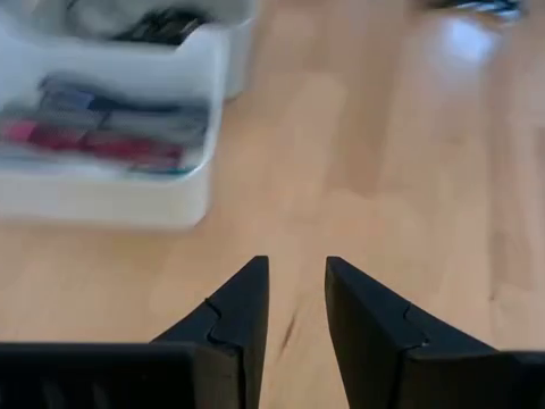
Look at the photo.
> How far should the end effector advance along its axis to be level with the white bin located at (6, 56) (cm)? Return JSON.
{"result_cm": 21.1}
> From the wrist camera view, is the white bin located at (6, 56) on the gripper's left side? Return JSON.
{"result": true}
